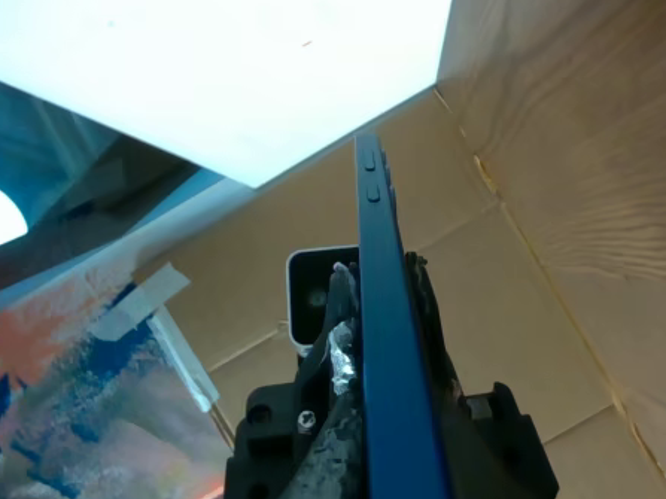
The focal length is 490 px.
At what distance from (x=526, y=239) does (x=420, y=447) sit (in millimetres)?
750

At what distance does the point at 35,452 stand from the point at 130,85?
739 mm

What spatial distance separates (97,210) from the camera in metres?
0.815

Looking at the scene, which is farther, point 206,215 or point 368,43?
point 206,215

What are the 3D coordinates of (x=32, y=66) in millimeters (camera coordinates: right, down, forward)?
(-194, -119, 331)

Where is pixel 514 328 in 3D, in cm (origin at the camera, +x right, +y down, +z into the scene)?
(29.8, 12.9, 76.5)

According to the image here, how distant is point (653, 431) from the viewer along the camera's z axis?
25.32 inches

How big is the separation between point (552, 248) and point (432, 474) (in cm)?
65.6

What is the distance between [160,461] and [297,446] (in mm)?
802

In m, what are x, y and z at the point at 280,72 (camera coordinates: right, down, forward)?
(-0.051, -0.178, 0.491)

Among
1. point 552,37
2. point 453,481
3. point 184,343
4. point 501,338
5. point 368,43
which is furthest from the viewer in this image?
point 184,343

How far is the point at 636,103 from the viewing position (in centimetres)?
30.2

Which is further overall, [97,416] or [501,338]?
[97,416]

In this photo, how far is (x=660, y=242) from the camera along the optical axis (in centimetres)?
36.3

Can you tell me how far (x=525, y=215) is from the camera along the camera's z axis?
26.92 inches

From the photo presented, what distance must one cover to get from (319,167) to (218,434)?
0.472 metres

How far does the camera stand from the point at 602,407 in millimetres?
747

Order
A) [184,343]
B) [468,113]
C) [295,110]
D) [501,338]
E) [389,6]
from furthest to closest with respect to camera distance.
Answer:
[184,343] > [501,338] > [468,113] > [295,110] > [389,6]

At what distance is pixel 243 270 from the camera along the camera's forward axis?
0.812 meters

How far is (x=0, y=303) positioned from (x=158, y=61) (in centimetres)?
66.0

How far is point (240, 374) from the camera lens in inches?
32.10

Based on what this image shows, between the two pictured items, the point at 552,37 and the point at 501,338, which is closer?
the point at 552,37

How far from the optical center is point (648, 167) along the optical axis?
0.327m
